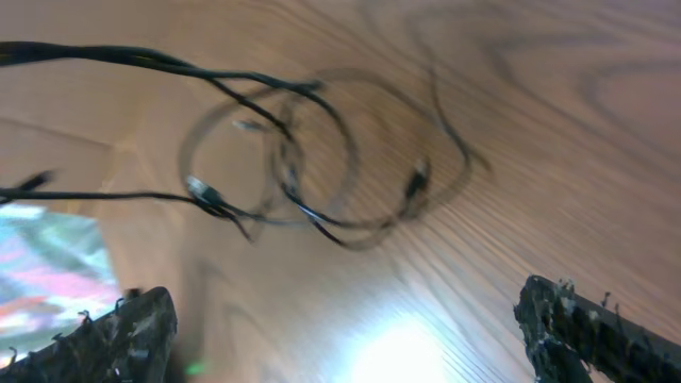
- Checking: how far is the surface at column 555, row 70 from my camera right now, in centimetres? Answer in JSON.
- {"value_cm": 31}
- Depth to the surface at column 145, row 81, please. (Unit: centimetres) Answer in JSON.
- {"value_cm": 83}
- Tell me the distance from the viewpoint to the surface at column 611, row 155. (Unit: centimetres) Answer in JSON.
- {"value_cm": 27}
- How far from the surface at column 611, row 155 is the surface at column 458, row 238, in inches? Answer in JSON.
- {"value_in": 5}
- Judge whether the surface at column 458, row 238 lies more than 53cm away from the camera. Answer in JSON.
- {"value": false}
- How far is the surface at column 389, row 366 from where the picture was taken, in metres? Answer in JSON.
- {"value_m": 0.35}
